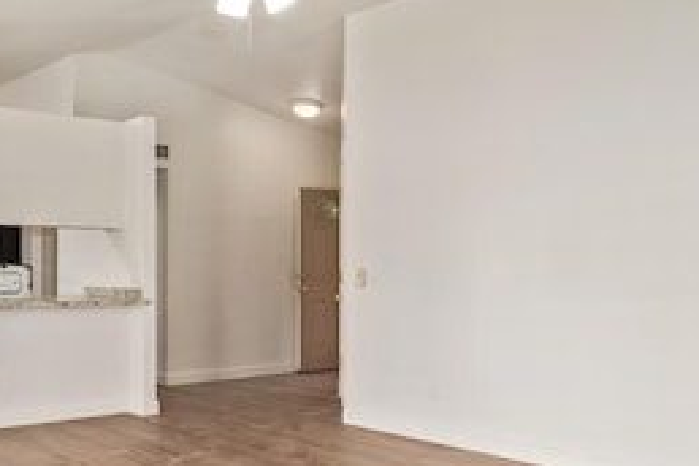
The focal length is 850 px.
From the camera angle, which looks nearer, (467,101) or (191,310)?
(467,101)

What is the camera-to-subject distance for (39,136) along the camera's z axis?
625cm

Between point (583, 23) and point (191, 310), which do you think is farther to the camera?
point (191, 310)

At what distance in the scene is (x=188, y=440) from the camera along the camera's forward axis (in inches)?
225

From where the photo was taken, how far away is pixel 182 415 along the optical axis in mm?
6594

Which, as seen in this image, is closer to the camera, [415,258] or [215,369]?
[415,258]

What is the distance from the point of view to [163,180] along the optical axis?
816 cm

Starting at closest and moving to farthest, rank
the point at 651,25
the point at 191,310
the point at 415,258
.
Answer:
the point at 651,25, the point at 415,258, the point at 191,310

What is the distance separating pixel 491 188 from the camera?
228 inches

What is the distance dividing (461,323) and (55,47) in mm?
3995

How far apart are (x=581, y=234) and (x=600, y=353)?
0.70 meters

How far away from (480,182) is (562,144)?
1.96 feet

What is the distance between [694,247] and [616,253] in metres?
0.42

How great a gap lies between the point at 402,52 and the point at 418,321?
1.92m

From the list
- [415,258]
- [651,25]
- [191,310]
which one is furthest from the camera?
[191,310]

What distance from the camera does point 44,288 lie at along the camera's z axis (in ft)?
25.6

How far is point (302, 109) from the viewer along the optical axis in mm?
8822

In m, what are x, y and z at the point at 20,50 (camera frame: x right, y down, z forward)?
(-2.73, -1.53, 6.72)

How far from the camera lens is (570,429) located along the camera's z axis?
5.34m

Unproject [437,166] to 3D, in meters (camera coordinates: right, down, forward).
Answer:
(0.57, -0.45, 6.08)

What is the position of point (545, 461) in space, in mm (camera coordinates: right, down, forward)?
(1152, 1399, 5410)

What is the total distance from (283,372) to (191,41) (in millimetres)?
3697

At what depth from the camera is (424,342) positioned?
6.08 metres
